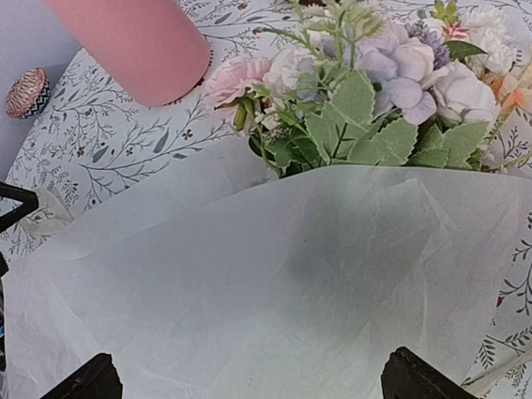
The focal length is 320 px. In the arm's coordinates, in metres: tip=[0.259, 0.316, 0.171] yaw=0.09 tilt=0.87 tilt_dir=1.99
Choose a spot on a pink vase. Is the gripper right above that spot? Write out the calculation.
Pink vase: pixel (134, 28)
Where the gripper would land: (314, 347)
Offset right in the picture ≈ -0.130 m
Offset up in the picture ≈ 0.284 m
Picture right, in the arm's axes = (cos(yaw), sin(yaw)) = (cos(0.09), sin(0.09)) = (0.996, 0.090)
Picture up, in the arm's axes = (-sin(yaw), cos(yaw)) = (-0.090, 0.996)
Move = offset right × picture right + offset up × picture up = -0.130 × (0.996, 0.090) + 0.284 × (-0.090, 0.996) = (-0.155, 0.271) m
Target = tip + move = (0.259, 0.316) + (-0.155, 0.271) = (0.104, 0.587) m
Length of the move = √((-0.155)² + 0.271²) = 0.312 m
Lined up (within 0.02 m)? 0.312 ≥ 0.02, so no
